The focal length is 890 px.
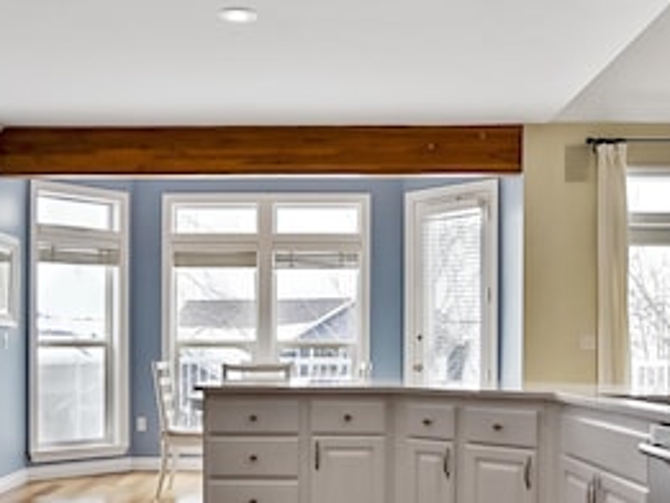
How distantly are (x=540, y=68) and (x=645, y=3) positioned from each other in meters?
0.89

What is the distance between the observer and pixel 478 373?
6392 millimetres

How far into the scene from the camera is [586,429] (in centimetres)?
287

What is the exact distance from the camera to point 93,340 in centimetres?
685

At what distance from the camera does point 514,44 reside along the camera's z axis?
449 centimetres

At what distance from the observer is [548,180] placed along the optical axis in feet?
19.4

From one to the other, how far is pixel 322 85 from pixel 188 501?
107 inches

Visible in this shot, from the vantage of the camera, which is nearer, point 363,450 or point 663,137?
point 363,450

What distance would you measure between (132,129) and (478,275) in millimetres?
2654

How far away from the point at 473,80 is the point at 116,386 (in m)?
3.70

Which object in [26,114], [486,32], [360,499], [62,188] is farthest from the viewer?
[62,188]

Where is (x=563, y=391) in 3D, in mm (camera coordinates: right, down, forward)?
(833, 516, 3253)

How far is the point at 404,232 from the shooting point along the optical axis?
7076mm

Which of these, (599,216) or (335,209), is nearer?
(599,216)

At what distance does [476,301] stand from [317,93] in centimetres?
214

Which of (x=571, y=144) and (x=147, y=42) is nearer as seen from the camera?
(x=147, y=42)

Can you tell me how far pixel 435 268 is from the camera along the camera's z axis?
6876mm

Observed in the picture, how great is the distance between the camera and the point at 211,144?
5867 mm

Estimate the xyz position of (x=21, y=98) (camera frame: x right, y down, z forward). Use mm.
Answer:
(-1864, -900, 5269)

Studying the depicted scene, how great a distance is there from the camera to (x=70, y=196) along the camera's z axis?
6723mm

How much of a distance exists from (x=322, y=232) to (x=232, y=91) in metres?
2.23

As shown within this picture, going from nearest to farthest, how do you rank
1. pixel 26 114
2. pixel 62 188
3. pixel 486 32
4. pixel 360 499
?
pixel 360 499 → pixel 486 32 → pixel 26 114 → pixel 62 188

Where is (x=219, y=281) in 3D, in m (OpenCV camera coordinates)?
(-0.95, 0.25, 7.19)
